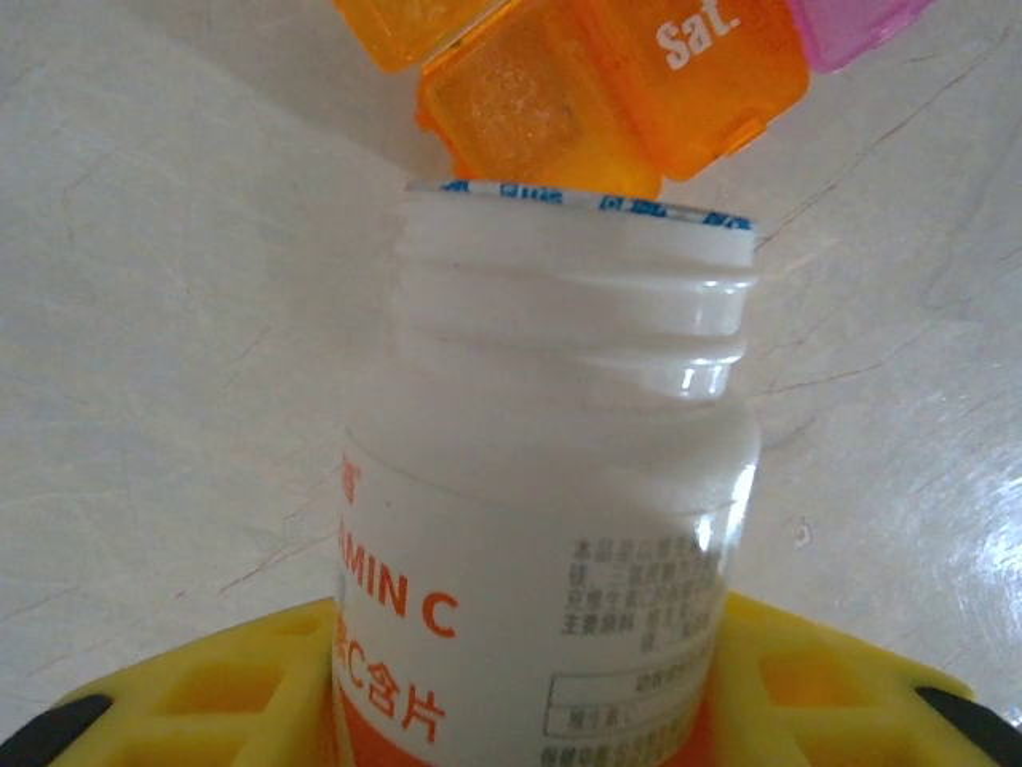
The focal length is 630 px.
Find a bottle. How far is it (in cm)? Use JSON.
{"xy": [551, 456], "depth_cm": 5.6}
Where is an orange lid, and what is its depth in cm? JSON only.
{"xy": [522, 107], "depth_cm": 9.9}
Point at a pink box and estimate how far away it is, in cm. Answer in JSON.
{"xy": [842, 31], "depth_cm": 10.0}
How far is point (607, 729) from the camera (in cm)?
6.1
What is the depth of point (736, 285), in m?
0.06
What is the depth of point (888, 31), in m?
0.10
